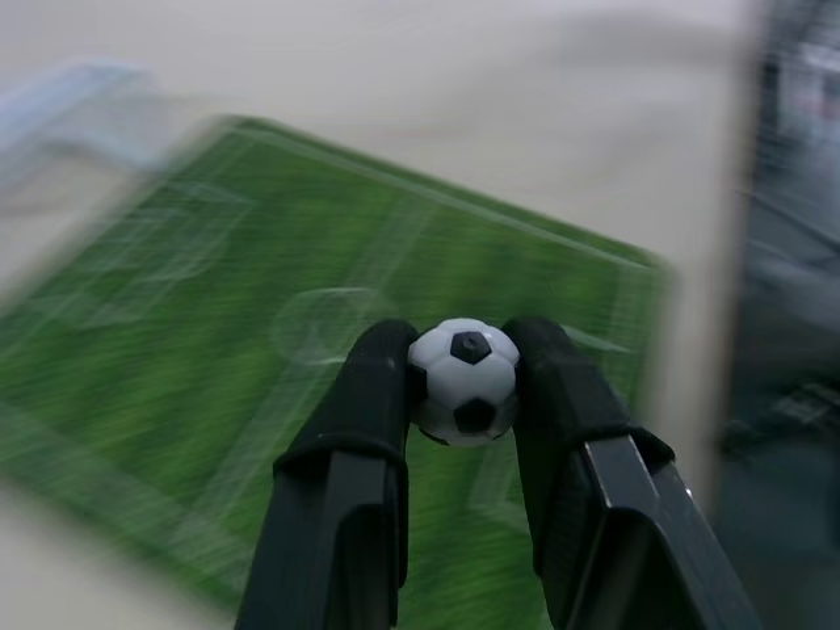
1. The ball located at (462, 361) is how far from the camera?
Roughly 8.4 cm.
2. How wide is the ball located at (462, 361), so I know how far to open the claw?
Something like 1.6 cm.
